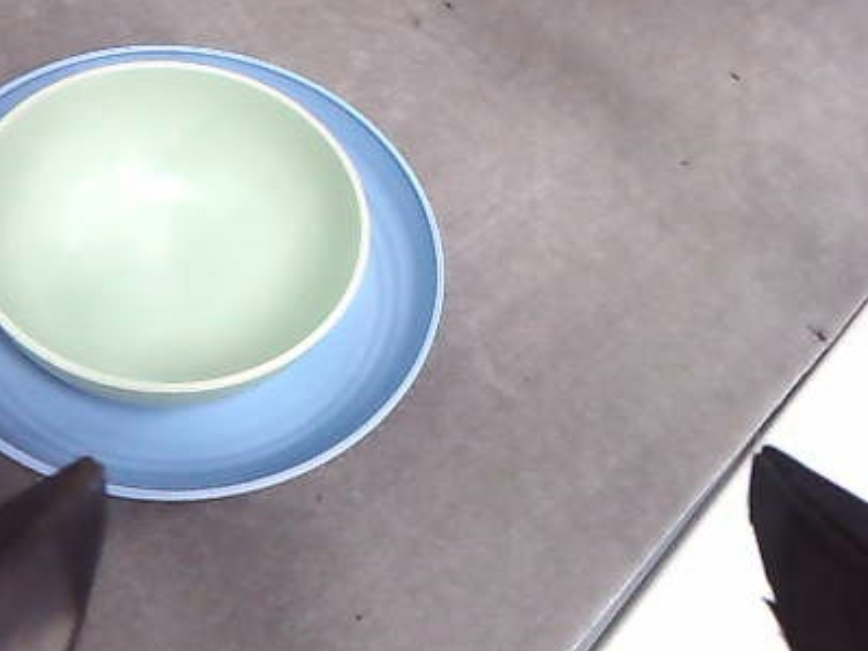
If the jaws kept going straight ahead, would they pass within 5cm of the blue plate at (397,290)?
no
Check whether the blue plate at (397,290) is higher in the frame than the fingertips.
yes
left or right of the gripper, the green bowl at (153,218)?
left
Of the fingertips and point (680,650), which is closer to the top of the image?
the fingertips
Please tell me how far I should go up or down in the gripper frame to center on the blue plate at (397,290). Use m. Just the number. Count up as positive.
-0.089
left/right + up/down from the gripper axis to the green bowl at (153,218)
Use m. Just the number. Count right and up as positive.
(-0.114, -0.060)
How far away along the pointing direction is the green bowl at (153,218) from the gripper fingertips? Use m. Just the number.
0.274
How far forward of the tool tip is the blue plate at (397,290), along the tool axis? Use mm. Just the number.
267
